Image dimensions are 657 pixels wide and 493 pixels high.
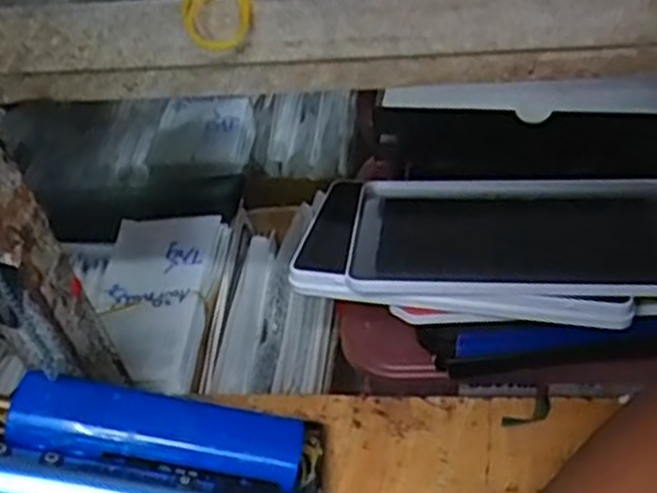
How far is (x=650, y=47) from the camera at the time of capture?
25.9cm

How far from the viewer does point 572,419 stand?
38.8 cm

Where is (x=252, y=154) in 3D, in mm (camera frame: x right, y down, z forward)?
(-61, -75, 653)

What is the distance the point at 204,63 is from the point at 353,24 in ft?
0.18

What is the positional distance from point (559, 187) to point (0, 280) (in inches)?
12.02

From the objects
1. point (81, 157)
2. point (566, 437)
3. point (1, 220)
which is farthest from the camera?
point (81, 157)

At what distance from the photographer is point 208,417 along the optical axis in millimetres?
368

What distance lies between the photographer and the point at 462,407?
1.328 ft

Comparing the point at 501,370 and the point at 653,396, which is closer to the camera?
the point at 653,396

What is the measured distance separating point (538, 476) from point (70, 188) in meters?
0.51

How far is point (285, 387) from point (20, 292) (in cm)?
24.2

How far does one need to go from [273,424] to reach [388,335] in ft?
0.44

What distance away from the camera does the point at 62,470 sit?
1.114ft

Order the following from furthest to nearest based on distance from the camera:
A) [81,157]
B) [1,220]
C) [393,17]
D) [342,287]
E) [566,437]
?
[81,157]
[342,287]
[566,437]
[1,220]
[393,17]

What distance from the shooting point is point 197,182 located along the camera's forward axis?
2.190 ft

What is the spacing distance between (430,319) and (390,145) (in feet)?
0.36

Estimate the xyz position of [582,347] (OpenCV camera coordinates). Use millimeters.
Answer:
(133, 53, 412)

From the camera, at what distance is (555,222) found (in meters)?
0.43

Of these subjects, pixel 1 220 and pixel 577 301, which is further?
pixel 577 301

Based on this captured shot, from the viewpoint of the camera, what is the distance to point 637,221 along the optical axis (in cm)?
42.4

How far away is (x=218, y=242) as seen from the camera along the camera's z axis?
60.1cm

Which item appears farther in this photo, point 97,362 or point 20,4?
point 97,362

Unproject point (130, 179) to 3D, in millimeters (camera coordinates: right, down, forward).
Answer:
(-170, -57, 691)
